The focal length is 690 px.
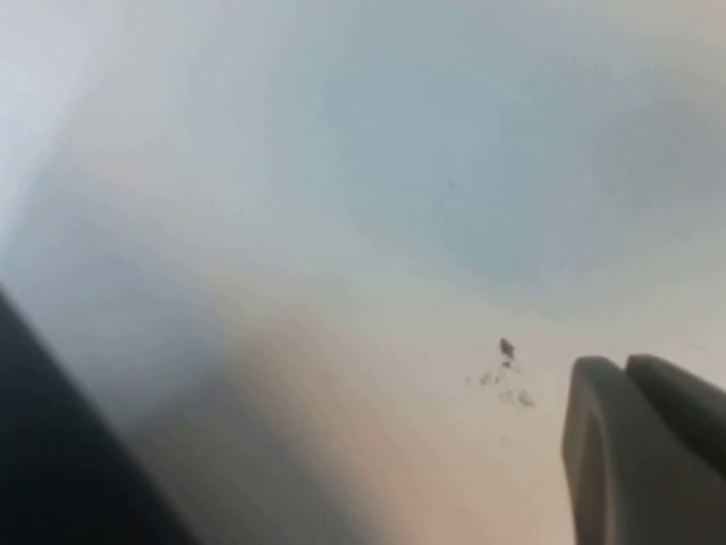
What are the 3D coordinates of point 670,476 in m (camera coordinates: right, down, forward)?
(0.035, 0.021, 0.079)

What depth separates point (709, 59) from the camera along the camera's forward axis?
0.518 feet

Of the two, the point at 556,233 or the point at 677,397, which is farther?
the point at 556,233

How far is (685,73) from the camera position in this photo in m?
0.160

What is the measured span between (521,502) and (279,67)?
137mm

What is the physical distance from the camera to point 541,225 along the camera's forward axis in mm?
174

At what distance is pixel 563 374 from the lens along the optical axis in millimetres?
174

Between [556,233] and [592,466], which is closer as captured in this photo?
[592,466]

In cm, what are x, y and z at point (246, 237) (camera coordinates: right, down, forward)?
(-3.5, -1.5, 21.0)

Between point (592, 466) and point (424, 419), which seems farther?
point (424, 419)

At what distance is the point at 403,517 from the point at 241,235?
0.312 ft

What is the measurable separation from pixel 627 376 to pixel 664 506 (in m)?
0.037

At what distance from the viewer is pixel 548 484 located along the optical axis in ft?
0.579

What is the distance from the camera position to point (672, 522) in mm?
69

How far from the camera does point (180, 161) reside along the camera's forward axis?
219mm

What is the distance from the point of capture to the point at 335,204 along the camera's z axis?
0.648ft

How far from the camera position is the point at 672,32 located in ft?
0.528

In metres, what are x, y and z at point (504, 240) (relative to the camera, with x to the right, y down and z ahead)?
(0.037, -0.012, 0.179)

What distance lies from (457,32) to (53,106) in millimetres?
140

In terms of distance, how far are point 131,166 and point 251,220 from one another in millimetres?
50

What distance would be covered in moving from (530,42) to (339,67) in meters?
0.052
